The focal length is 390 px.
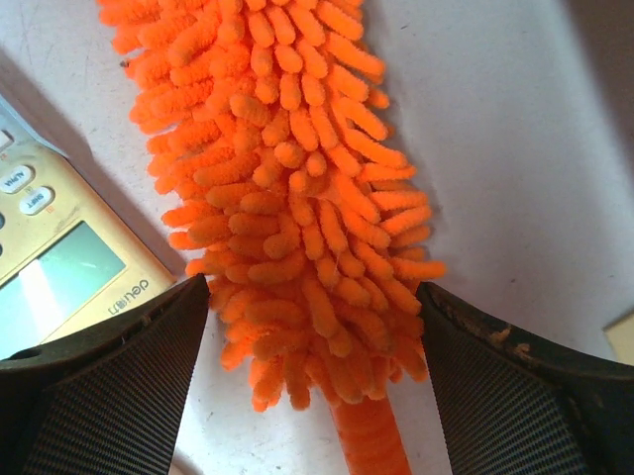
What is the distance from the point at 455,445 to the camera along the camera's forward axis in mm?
110

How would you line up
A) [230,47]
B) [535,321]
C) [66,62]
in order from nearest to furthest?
[230,47], [66,62], [535,321]

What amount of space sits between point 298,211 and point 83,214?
80mm

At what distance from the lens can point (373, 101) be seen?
0.494 feet

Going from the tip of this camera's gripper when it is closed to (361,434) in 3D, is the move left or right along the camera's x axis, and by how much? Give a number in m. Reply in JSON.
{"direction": "right", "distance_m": 0.018}

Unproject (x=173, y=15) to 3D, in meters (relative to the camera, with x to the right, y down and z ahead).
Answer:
(-0.048, -0.077, 0.133)

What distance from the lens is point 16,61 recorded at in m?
0.153

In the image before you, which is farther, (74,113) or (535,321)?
(535,321)

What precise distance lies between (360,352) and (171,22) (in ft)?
0.413

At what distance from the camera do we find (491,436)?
8.7cm

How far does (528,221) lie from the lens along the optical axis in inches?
7.42

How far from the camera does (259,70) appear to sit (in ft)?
0.423

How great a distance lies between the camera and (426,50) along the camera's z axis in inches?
7.13

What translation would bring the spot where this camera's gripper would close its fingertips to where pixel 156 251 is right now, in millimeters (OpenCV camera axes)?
(-63, -13, 9)

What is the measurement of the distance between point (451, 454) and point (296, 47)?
0.139 meters

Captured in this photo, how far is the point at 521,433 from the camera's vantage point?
7.5 centimetres

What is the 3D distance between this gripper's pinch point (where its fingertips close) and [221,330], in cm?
4.5

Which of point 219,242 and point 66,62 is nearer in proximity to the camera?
point 219,242

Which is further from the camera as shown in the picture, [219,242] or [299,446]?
[299,446]

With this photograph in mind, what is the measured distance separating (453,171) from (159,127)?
12.7 centimetres

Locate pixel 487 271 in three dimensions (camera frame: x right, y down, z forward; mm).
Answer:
(81, 14, 184)

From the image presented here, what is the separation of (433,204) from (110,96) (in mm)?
145

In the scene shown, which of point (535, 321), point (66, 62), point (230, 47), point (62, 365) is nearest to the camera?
point (62, 365)

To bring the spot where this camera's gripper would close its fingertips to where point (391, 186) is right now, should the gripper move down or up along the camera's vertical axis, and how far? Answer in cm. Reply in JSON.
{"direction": "up", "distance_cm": 3.8}

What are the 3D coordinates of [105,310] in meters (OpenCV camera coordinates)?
(-0.077, 0.025, 0.143)

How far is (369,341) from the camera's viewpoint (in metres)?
0.128

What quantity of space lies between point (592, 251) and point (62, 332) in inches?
9.34
